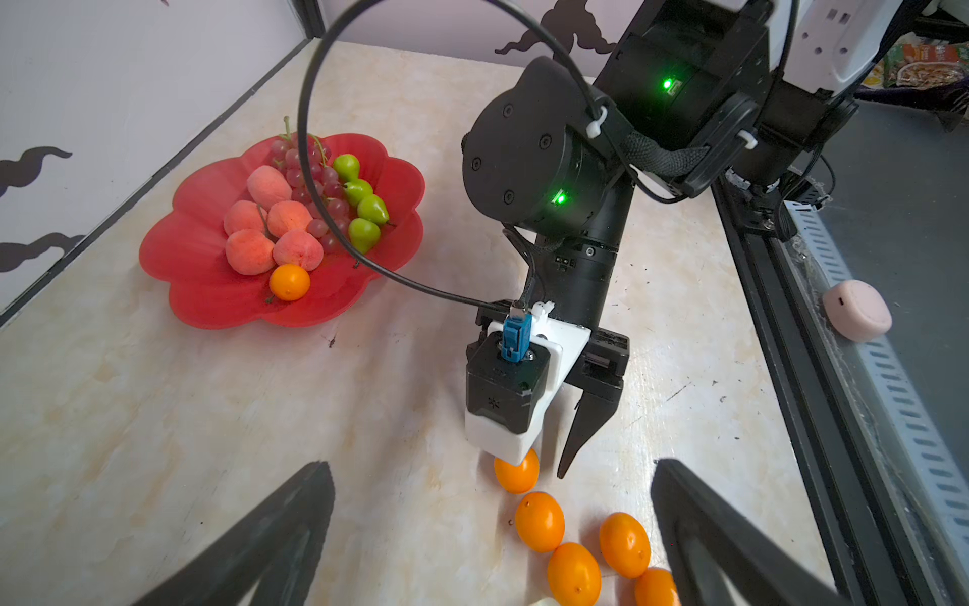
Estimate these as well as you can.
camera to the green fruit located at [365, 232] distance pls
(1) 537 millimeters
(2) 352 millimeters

(2)

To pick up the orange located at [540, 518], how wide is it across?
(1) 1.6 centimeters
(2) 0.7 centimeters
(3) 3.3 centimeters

(3)

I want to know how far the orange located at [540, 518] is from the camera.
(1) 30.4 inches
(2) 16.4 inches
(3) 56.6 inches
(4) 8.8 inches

(4)

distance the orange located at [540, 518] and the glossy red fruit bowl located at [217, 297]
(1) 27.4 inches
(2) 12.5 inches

(2)

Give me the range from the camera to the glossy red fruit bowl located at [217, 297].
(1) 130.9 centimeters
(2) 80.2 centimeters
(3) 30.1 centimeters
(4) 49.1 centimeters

(3)

